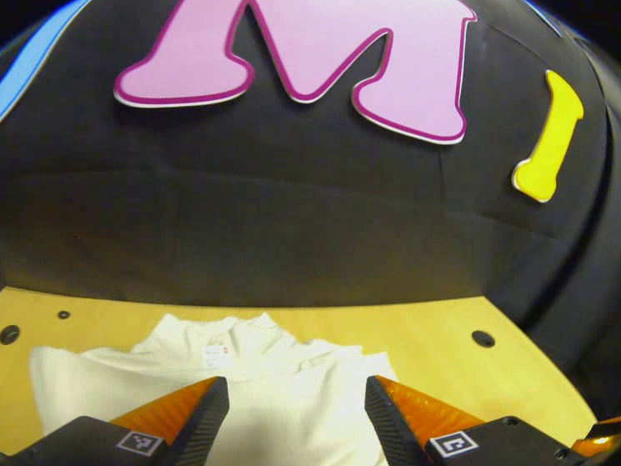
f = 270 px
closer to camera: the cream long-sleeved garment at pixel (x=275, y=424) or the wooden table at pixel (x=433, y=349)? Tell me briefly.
The nearer one is the cream long-sleeved garment.
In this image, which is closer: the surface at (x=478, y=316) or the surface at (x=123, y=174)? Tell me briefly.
Should be the surface at (x=123, y=174).
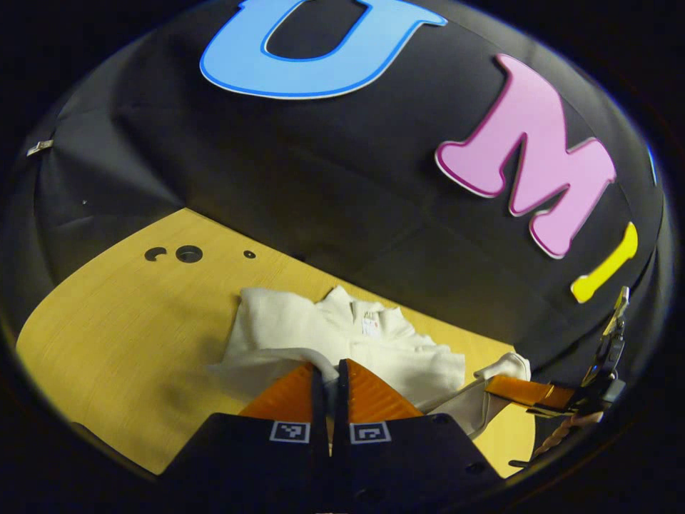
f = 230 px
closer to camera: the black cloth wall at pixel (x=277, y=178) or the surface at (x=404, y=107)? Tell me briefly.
The nearer one is the surface at (x=404, y=107).
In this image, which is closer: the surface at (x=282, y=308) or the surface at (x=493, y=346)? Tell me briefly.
Should be the surface at (x=282, y=308).
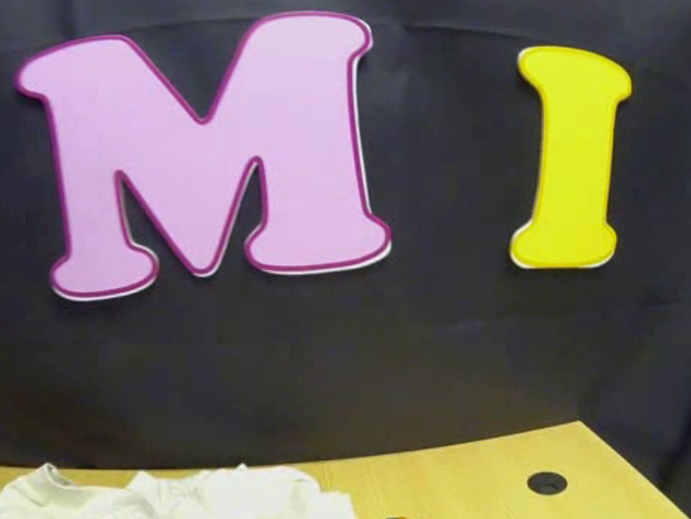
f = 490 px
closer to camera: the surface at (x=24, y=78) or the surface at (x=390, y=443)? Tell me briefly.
The nearer one is the surface at (x=24, y=78).
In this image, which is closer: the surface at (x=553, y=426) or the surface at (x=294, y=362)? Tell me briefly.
Should be the surface at (x=294, y=362).
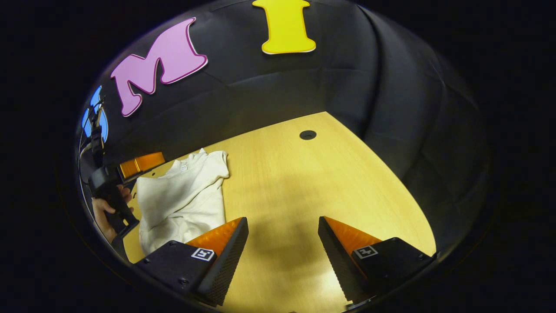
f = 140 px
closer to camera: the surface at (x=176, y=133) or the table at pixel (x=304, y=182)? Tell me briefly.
The nearer one is the table at pixel (x=304, y=182).
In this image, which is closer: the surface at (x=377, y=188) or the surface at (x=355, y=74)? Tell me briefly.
Should be the surface at (x=377, y=188).
